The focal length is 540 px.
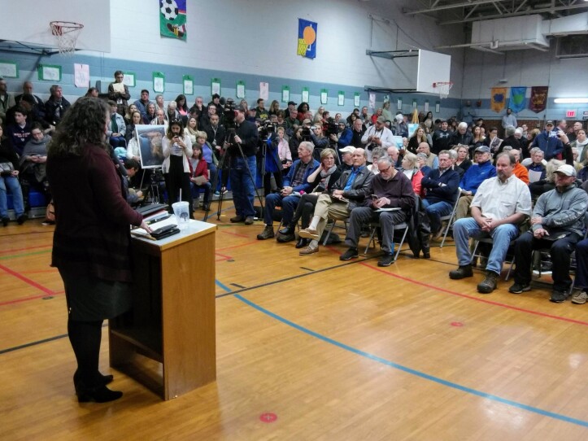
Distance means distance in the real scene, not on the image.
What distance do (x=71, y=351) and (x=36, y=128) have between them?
5437 millimetres

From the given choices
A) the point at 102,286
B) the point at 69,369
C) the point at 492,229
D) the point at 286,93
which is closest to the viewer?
the point at 102,286

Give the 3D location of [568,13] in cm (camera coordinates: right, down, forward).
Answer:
(846, -637, 1647)

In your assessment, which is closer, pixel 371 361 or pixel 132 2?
pixel 371 361

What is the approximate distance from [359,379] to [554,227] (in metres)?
2.80

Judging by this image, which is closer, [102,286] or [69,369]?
[102,286]

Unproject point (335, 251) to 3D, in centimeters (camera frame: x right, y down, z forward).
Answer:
(49, 36, 642)

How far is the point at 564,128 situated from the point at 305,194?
406 inches

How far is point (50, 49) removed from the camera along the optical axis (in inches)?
358

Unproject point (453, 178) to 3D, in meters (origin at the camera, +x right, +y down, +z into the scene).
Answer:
(1.98, -0.52, 6.67)

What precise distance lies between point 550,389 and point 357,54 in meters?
13.2

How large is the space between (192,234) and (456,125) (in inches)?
591

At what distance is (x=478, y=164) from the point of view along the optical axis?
674 centimetres

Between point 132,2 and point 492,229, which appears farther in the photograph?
point 132,2

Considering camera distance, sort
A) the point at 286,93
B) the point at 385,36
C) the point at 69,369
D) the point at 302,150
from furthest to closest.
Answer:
the point at 385,36
the point at 286,93
the point at 302,150
the point at 69,369

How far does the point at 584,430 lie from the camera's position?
2649mm

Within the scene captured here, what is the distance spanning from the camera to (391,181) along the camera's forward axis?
596 cm

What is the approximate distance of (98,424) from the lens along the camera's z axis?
8.68 feet

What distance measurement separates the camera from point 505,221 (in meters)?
5.18

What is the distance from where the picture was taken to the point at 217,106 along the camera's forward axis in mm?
10935

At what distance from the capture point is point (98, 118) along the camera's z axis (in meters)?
2.55

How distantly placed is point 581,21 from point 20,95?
14.5 meters

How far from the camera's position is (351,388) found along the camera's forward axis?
3033mm
